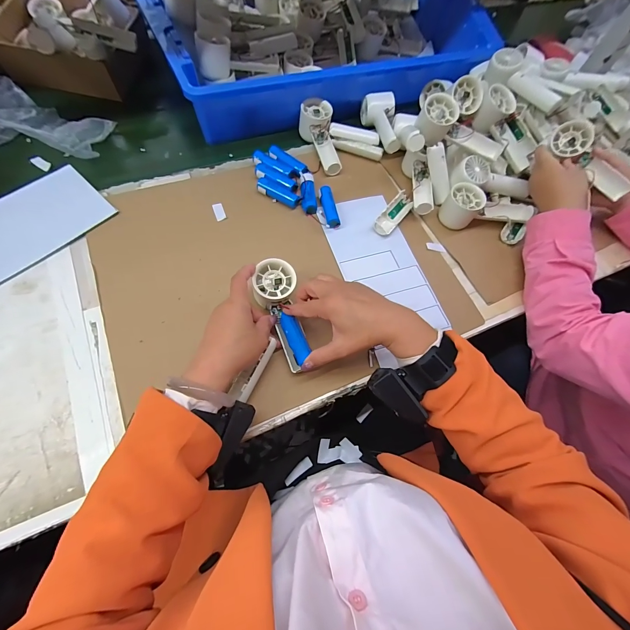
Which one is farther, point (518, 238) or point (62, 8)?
point (62, 8)

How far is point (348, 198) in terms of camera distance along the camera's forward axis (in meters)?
0.542

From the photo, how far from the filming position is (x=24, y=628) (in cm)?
21.0

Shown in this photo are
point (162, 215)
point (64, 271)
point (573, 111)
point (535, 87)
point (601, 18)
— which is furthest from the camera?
point (601, 18)

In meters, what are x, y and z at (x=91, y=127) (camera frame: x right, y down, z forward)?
(-0.371, -0.310, 0.506)

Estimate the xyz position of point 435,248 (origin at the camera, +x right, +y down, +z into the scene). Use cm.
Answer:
(20.1, -11.1, 51.1)

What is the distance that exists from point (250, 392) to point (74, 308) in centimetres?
27.2

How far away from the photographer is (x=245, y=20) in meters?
0.583

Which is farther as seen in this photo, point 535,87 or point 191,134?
point 191,134

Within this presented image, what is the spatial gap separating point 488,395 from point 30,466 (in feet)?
1.628

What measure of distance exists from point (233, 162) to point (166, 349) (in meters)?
0.347

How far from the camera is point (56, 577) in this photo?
0.221 meters

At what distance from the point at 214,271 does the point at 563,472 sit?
477mm

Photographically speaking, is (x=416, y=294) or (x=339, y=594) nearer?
(x=339, y=594)

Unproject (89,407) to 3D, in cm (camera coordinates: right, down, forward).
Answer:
(-27.2, 11.1, 36.9)

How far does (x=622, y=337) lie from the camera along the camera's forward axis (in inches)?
14.27

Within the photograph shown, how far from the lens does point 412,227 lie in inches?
20.60

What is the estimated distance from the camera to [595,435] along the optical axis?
1.527ft

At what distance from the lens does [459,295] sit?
1.579ft

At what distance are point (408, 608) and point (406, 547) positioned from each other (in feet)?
0.105

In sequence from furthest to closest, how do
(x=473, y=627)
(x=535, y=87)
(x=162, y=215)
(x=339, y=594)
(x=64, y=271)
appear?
(x=535, y=87) > (x=162, y=215) > (x=64, y=271) > (x=339, y=594) > (x=473, y=627)

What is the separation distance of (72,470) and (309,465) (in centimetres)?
29.3

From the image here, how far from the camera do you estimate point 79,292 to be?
42.2cm
